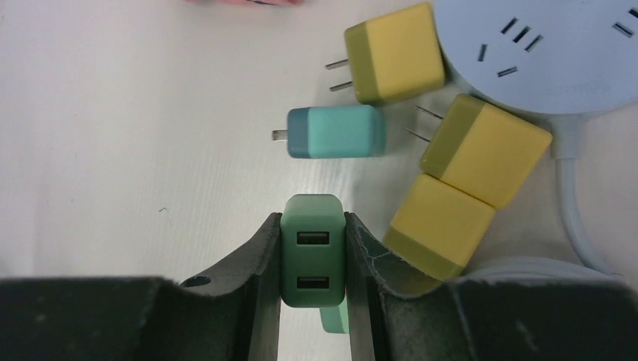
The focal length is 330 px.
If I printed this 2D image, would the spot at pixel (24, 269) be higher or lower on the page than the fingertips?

lower

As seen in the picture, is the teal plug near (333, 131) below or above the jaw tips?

above

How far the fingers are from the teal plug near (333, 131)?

about 4.4 cm

